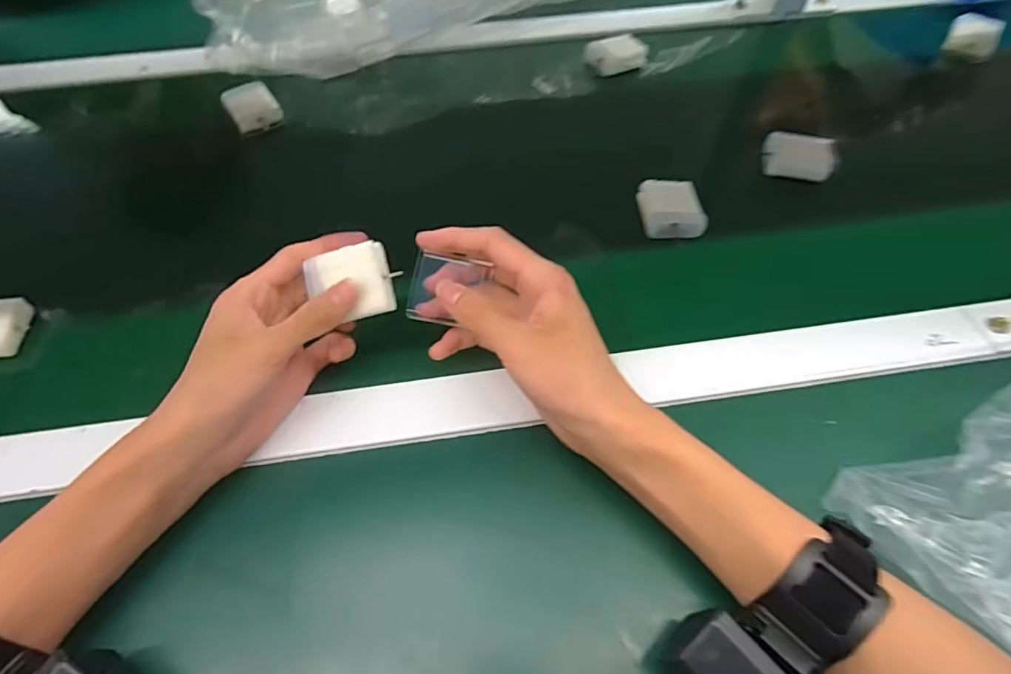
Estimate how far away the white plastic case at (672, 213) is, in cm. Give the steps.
Edges: (639, 216), (707, 216)
Actual size: about 5.4 cm
Size in the image = 707 - 639 = 68 px
Focal length: about 540 px
Distance = focal length * actual size / size in the image = 540 * 5.4 / 68 = 42.9 cm
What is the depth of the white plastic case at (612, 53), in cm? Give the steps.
Edges: (584, 63), (647, 45)
Actual size: about 6.6 cm
Size in the image = sqrt((647 - 584)^2 + (63 - 45)^2) = 66 px
Distance = focal length * actual size / size in the image = 540 * 6.6 / 66 = 54.0 cm
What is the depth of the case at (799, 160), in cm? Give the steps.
Edges: (761, 152), (838, 162)
Actual size: about 6.6 cm
Size in the image = sqrt((838 - 761)^2 + (162 - 152)^2) = 78 px
Distance = focal length * actual size / size in the image = 540 * 6.6 / 78 = 45.7 cm
